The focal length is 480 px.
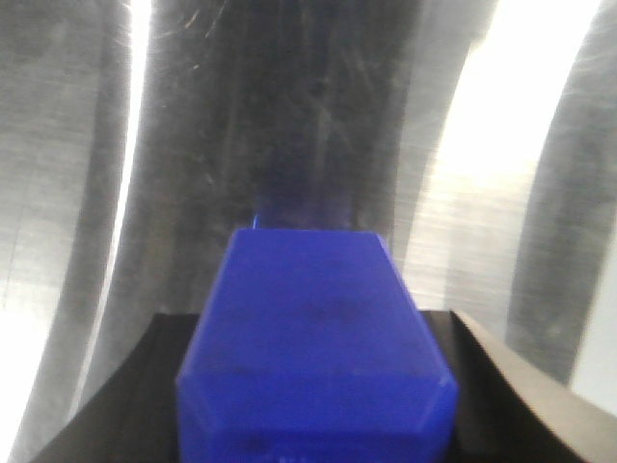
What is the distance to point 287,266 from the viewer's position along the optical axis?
9.6cm

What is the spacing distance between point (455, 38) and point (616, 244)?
104 millimetres

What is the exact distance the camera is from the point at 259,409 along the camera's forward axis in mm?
63

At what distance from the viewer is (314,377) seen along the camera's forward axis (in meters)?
0.066

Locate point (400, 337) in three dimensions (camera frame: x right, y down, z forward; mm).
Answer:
(14, 19, 74)

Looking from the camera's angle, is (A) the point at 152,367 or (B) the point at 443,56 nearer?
(A) the point at 152,367

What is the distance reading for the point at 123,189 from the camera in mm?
178

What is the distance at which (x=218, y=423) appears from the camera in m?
0.060

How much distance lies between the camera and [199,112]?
0.176 metres

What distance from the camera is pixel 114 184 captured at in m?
0.177

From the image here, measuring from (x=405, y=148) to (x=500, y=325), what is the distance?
0.269 feet

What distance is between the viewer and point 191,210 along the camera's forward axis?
0.180 meters

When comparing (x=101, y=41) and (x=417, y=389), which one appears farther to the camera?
(x=101, y=41)

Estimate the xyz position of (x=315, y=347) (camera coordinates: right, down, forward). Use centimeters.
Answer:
(0.1, 2.0, 7.2)

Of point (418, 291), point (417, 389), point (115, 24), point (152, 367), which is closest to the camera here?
point (417, 389)

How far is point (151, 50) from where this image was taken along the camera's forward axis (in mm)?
172

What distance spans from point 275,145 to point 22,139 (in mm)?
91

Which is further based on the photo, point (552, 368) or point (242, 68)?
point (552, 368)

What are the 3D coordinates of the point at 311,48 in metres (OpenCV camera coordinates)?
(0.001, -0.062, 0.175)

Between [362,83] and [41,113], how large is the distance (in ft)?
0.384

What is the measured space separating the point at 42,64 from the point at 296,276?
137 mm

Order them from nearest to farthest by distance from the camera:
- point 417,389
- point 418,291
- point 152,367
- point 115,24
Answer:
1. point 417,389
2. point 152,367
3. point 115,24
4. point 418,291

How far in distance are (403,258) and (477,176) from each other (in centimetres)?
4.3
